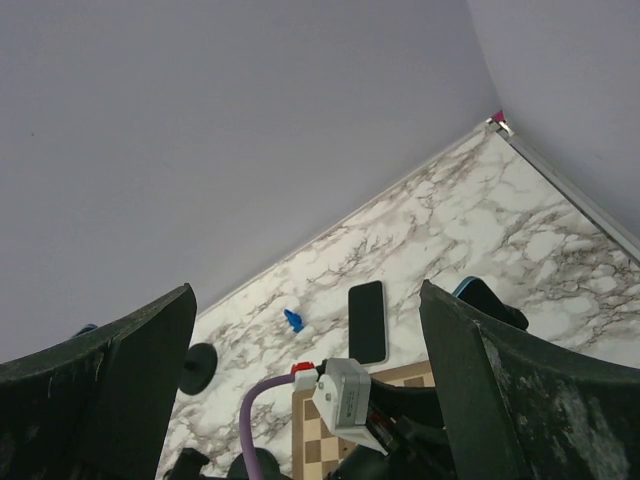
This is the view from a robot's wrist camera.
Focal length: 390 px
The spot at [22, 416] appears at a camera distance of 6.6 cm.
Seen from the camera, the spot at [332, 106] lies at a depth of 66.4 cm.
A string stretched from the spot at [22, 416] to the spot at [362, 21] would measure 63.5 cm.
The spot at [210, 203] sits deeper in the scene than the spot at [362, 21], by 15.8 cm.
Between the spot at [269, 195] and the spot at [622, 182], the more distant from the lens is the spot at [269, 195].
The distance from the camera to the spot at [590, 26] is 39.1 cm.
